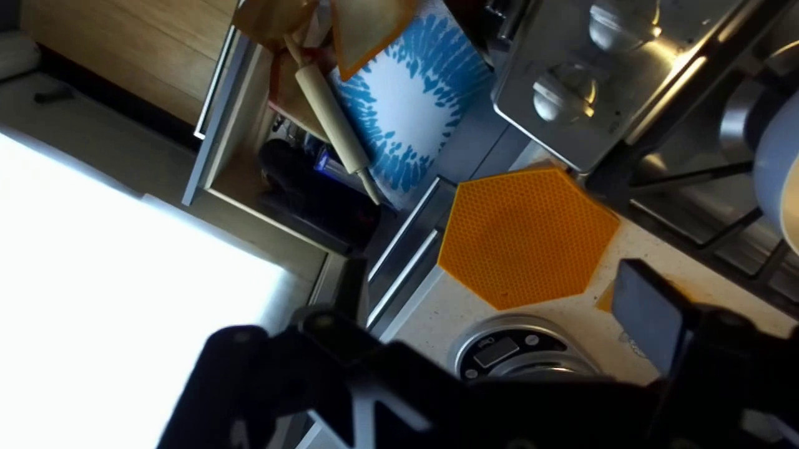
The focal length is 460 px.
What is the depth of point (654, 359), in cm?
13.5
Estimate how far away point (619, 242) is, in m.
0.479
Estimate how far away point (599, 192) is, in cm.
41.1
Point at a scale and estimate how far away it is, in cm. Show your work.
Location: (499, 351)
Endpoints: (451, 348), (578, 345)
Size in pixels = sqrt((578 - 451)**2 + (348 - 345)**2) = 127 px
Physical size ~ 14.5 cm
Distance from the camera = focal length * physical size / size in pixels = 460 * 14.5 / 127 = 52.5 cm
